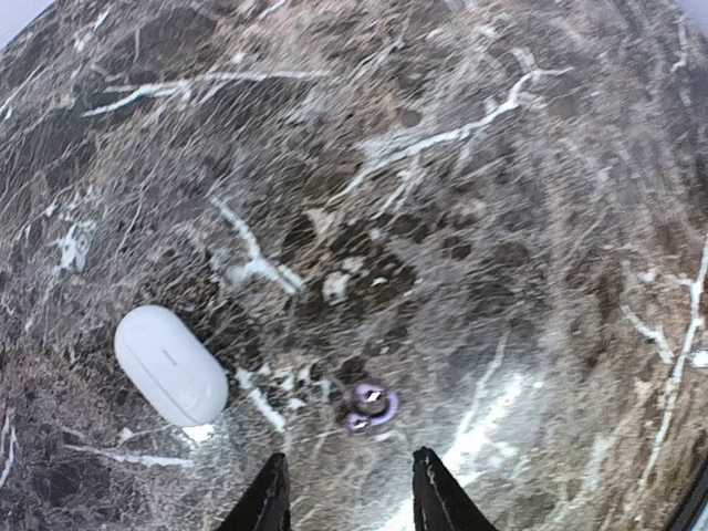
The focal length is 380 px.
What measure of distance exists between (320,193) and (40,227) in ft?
0.595

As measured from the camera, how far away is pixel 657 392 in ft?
0.651

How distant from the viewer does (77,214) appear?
0.190 metres

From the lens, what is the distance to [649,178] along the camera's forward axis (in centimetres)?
22.7

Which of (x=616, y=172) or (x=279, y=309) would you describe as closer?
(x=279, y=309)

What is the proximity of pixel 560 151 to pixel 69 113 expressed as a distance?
340 mm

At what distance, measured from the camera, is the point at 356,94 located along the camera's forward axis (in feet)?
0.708

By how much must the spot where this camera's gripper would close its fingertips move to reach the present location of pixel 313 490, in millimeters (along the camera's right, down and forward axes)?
(-19, 63, 83)

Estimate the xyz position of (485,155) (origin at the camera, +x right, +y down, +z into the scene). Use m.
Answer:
(0.086, -0.068, 0.215)

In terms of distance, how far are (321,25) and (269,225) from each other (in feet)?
0.483

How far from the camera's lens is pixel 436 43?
0.229 metres

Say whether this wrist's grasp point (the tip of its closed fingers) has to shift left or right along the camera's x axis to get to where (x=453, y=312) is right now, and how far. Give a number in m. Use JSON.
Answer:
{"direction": "right", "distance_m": 0.056}

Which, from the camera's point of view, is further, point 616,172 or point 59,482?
point 616,172

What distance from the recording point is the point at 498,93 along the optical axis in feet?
0.739

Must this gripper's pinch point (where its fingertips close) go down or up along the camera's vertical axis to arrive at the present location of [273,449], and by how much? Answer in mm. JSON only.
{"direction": "down", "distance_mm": 40}

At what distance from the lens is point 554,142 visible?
0.223 metres

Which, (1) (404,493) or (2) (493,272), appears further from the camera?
(2) (493,272)

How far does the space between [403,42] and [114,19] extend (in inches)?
8.89

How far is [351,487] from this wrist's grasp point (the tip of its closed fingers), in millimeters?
105

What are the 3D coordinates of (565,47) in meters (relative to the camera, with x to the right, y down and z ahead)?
(0.185, -0.183, 0.243)

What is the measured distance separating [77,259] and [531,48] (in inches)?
13.75

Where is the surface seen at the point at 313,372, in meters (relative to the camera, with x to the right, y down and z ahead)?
(-0.016, 0.053, 0.186)

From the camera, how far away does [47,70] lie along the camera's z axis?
206mm

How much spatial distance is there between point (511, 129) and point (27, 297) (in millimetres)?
328

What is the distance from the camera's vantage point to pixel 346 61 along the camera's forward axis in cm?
22.0
